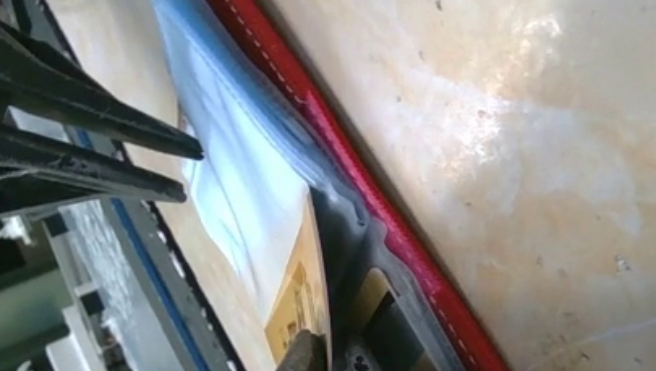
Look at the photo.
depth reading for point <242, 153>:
0.16 meters
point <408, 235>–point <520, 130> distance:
0.04 meters
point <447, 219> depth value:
0.11 meters
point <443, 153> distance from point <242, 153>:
0.06 meters
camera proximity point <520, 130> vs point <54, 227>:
Point <520, 130>
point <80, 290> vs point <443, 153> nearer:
Point <443, 153>
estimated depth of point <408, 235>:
0.12 meters
